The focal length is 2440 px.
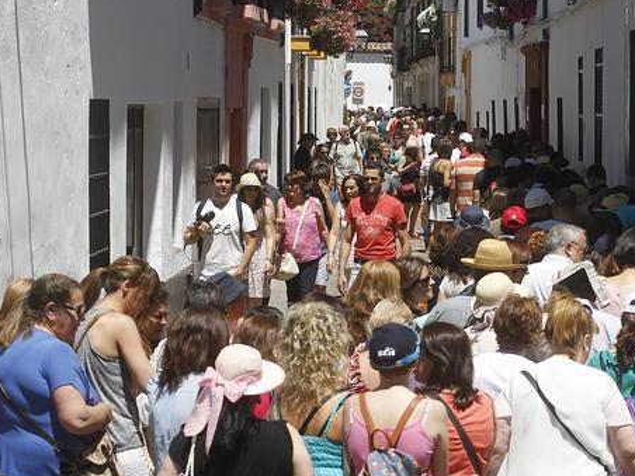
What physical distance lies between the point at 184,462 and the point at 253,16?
66.2 ft

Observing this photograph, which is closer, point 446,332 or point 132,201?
point 446,332

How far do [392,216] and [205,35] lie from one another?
5.52 metres

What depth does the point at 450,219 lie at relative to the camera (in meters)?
30.1

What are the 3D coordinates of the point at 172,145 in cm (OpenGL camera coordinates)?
(-130, 83, -2194)

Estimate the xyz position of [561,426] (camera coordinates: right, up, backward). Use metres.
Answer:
(0.98, -0.75, -9.77)

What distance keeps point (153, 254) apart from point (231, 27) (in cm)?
746

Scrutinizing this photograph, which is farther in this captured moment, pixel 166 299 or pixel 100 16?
pixel 100 16

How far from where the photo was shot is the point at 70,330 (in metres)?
10.3

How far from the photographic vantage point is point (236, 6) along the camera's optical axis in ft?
91.1

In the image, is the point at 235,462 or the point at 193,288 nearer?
the point at 235,462

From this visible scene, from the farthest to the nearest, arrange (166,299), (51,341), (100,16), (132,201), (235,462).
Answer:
(132,201) > (100,16) > (166,299) > (51,341) > (235,462)

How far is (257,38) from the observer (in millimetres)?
33651

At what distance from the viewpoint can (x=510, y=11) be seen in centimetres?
4128

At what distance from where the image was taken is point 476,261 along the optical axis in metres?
13.9

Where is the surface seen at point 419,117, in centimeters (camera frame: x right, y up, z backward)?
(267, 316, -6399)

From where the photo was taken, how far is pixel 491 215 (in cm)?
2172

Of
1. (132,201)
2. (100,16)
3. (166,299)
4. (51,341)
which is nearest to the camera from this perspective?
(51,341)

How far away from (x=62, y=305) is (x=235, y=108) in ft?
65.1

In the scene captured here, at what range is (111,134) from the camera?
1800 cm

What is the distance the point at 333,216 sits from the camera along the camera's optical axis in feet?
71.2

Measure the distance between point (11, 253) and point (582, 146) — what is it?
20.3 meters

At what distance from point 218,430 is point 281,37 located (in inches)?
1170
